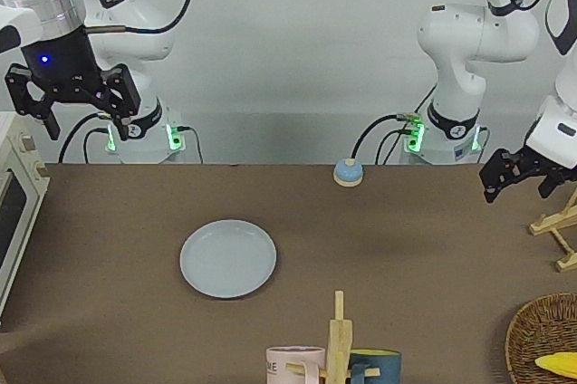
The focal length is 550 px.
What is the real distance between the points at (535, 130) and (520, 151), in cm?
10.3
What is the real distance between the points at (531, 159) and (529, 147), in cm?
2.2
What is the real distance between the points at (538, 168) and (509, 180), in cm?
4.2
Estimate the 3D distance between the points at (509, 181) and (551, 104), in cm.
14.3
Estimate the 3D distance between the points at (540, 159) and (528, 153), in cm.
1.9
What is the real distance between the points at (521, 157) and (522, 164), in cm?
1.1
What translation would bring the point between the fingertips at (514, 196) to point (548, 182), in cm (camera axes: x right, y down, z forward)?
4.6, -1.9, -1.6
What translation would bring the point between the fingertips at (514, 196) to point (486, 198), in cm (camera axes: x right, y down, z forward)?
-5.1, 0.7, -2.0
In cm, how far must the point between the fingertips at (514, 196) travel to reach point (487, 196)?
5.8
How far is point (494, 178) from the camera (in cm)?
79.0
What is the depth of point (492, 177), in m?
0.789
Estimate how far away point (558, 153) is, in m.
0.664
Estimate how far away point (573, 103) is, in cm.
65.7
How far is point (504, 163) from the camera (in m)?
0.764
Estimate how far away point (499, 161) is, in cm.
77.4
